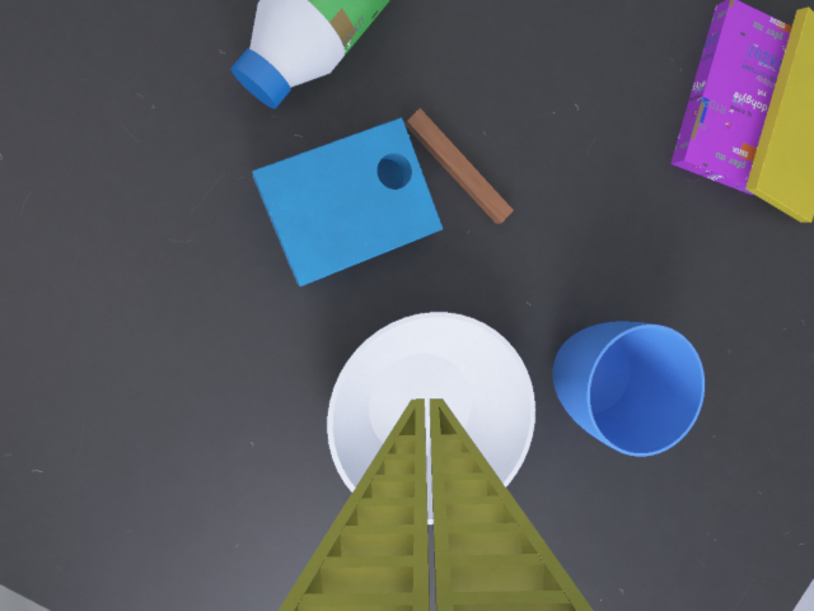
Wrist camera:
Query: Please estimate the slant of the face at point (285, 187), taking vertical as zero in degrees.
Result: 90
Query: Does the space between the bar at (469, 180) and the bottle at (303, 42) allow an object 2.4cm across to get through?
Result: yep
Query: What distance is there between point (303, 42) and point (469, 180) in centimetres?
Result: 12.7
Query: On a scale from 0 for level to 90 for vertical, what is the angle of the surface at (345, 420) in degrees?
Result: 51
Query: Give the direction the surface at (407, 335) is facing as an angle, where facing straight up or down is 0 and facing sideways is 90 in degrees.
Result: 50
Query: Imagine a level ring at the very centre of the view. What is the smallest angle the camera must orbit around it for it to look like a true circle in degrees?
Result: 14
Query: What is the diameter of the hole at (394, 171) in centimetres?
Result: 2.0
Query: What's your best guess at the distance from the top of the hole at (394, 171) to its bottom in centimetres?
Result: 2.1
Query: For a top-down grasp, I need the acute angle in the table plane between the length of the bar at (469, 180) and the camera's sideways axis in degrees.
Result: 44
